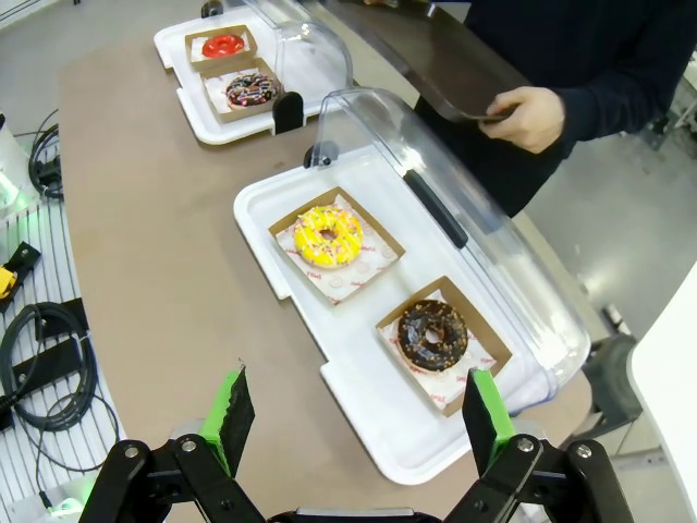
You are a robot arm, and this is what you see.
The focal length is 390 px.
At what distance from the camera does the point at (571, 183) appear, in centimeters? Number only. Answer: 210.8
Distance of the dark chocolate donut at (432, 333) relative to the yellow donut at (329, 234), in centimeters? Number only. Answer: 19.5
Is the yellow donut at (329, 234) more distant from the camera than 70 centimeters? Answer: No.
